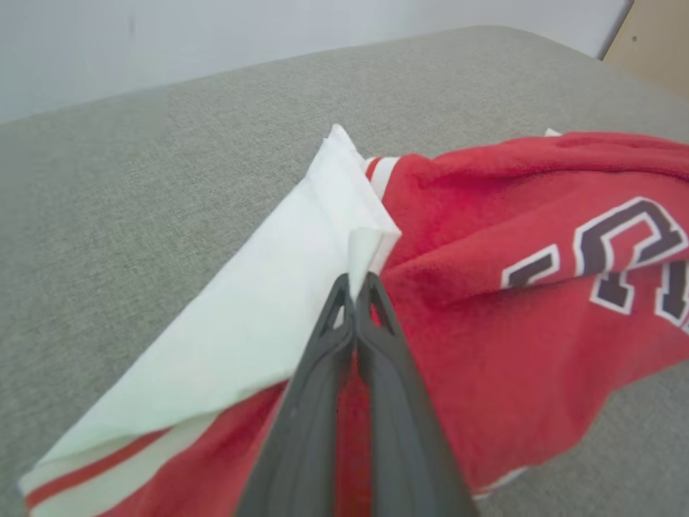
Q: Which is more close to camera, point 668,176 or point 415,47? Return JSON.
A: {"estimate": "point 668,176"}
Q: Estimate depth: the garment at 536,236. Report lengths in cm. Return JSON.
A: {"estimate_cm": 11.3}
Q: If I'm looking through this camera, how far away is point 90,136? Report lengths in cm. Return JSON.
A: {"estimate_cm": 19.6}
